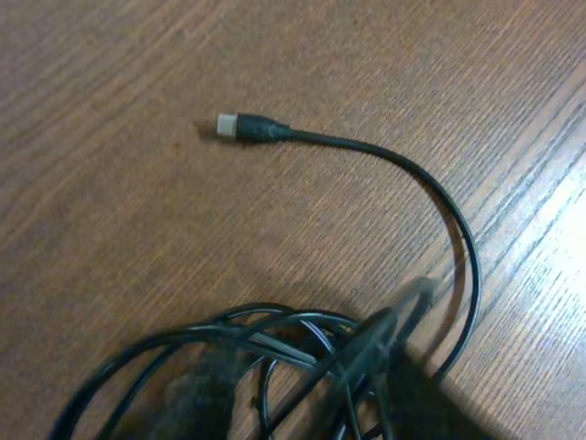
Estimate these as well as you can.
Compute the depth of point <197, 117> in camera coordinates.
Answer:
I'd say 17.0 cm.
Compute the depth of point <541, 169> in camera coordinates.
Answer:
I'd say 17.2 cm.
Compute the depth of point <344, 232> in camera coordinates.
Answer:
I'd say 16.4 cm.
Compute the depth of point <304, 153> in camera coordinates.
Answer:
I'd say 16.9 cm.
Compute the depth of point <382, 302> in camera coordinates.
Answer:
I'd say 16.0 cm.
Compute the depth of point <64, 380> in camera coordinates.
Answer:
I'd say 15.2 cm.
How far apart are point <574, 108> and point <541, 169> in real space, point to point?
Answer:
That's roughly 3.7 cm.
